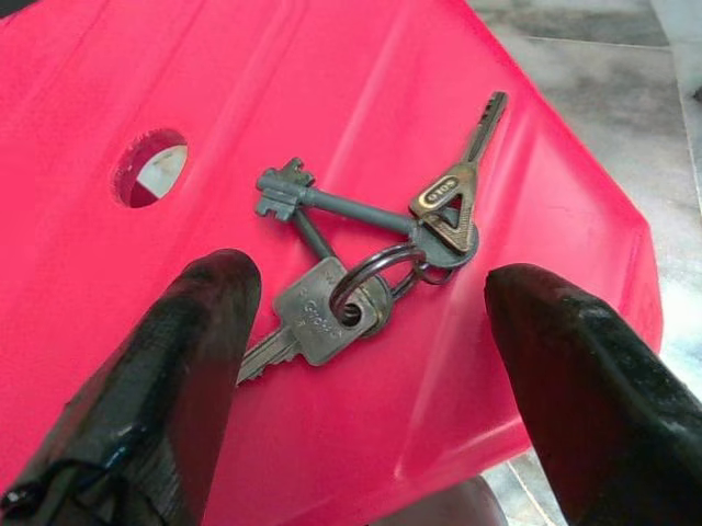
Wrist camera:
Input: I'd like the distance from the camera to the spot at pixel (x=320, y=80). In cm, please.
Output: 14.6 centimetres
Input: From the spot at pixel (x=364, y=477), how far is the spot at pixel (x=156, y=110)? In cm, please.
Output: 14.2 centimetres
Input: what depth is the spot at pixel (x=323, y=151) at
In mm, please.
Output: 135 millimetres
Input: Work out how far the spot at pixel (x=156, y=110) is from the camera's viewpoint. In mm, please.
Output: 162 millimetres
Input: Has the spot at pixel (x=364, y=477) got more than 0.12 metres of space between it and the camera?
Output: no
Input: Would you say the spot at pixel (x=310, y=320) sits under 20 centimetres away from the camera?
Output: yes
